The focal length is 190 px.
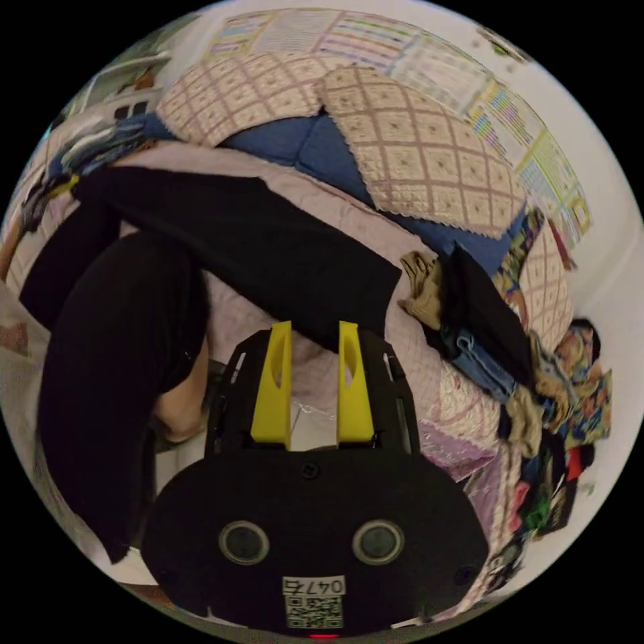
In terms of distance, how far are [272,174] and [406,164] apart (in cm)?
48.6

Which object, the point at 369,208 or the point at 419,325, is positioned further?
the point at 369,208

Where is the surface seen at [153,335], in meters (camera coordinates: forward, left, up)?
(0.150, 0.176, -0.011)

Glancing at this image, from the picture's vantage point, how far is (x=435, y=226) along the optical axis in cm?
61.0

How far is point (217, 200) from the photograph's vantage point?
0.337 metres

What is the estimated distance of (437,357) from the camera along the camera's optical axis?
366 mm

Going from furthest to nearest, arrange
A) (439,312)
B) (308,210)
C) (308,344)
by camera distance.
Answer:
(308,210) → (439,312) → (308,344)

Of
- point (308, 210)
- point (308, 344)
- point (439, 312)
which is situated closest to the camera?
point (308, 344)

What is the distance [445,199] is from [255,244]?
2.376 ft

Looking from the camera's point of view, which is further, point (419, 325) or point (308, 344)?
point (419, 325)

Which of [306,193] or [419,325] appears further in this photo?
[306,193]

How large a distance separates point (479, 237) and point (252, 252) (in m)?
0.882

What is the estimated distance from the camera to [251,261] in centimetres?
28.8

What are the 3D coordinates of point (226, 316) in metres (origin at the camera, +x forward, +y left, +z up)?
(0.277, 0.153, 0.014)

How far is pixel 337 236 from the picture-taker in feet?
1.288

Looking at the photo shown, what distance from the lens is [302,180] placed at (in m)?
0.560

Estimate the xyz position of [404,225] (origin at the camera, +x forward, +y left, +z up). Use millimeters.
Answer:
(661, -330, 404)

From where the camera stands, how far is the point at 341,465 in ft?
0.152

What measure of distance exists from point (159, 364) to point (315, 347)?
21.8 cm

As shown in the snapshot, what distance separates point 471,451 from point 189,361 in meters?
0.788

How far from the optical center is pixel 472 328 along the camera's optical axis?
298mm

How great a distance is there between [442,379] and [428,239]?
0.594m

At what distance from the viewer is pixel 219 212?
320mm
